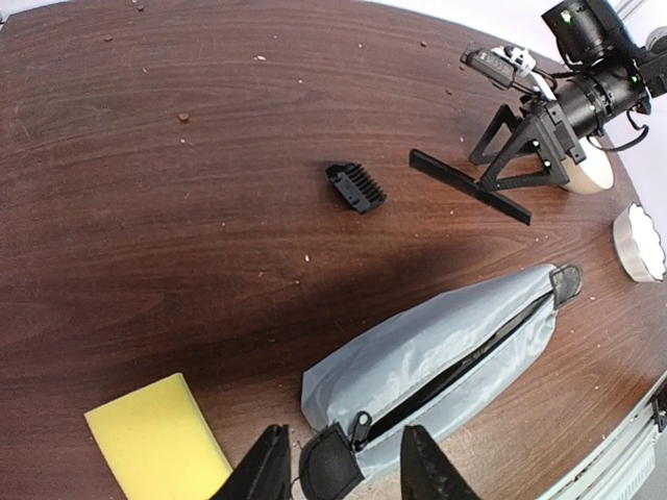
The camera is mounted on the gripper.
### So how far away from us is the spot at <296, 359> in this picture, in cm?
24.8 centimetres

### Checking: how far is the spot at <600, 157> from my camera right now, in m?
0.415 metres

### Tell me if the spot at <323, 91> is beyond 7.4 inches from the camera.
yes

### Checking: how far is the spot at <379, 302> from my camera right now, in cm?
28.5 centimetres

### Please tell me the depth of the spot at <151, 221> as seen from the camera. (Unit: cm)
24.6 centimetres

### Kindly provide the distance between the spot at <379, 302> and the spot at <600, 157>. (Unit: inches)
16.8 inches

